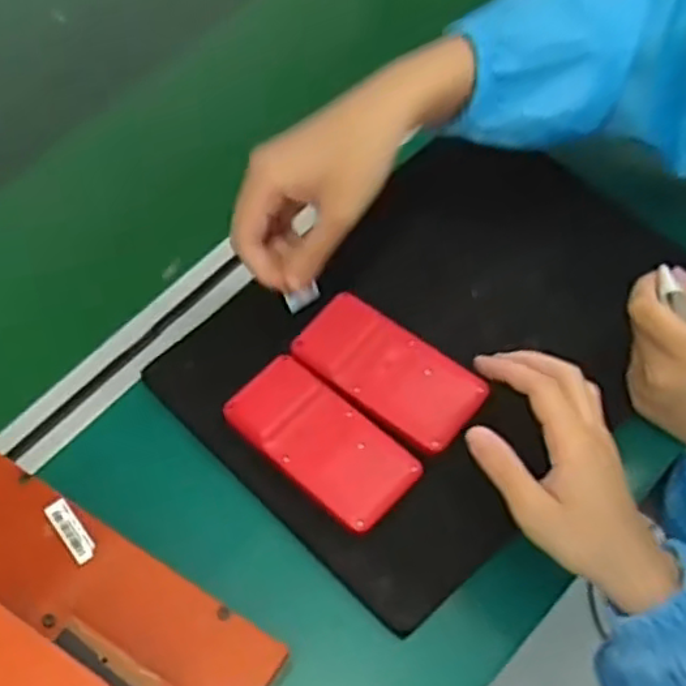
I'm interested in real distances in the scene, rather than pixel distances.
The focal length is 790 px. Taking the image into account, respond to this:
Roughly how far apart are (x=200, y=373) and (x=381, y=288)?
136mm

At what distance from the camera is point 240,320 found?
1.821 feet

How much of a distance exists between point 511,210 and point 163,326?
264 mm

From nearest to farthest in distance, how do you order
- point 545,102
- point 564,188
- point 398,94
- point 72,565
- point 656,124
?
point 72,565, point 398,94, point 545,102, point 656,124, point 564,188

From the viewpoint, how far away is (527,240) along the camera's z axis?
0.605 m

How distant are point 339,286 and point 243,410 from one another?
4.44 inches

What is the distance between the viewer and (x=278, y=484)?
0.491 metres

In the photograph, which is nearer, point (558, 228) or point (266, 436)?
point (266, 436)

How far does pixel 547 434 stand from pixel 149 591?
23.1cm

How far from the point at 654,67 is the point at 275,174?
0.786ft

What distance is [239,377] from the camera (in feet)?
1.738

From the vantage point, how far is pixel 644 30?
1.693ft

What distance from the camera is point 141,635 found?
1.283ft

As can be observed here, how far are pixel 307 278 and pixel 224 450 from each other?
0.123m

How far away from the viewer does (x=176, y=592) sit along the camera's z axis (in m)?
0.400

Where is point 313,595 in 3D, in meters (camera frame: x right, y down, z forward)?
(-0.018, 0.156, 0.471)

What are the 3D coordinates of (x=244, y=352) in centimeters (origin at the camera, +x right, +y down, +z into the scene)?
(-6.8, 0.8, 54.1)

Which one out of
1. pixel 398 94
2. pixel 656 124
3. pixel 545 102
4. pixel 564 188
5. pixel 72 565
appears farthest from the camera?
pixel 564 188

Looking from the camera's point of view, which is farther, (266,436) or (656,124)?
(656,124)

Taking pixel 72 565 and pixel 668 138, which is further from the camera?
pixel 668 138

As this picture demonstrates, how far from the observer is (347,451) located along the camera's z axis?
493mm

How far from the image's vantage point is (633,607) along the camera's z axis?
416 mm

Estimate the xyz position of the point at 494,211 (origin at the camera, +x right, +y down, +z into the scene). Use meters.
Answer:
(0.106, -0.090, 0.606)
